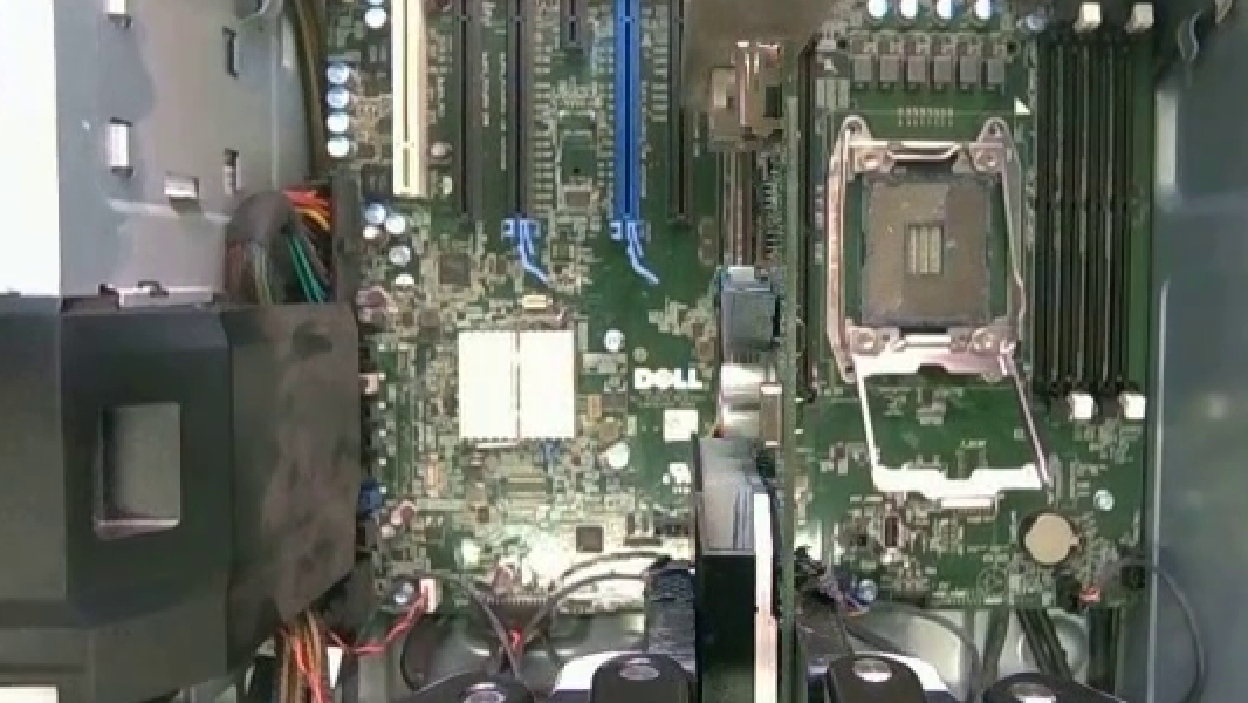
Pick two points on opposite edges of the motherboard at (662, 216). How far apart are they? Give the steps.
True size ≈ 30.3 cm
Edge pixels: (364, 216), (1148, 216)
Size in pixels = 1148 − 364 = 784 px
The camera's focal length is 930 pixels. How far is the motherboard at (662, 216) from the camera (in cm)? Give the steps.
Depth = focal length × true size / size in pixels = 930 × 30.3 / 784 = 35.9 cm
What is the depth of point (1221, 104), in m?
0.32
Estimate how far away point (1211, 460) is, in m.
0.32
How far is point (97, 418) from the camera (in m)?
0.22
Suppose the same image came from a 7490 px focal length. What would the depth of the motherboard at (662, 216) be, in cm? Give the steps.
Depth = focal length × true size / size in pixels = 7490 × 30.3 / 784 = 289.5 cm
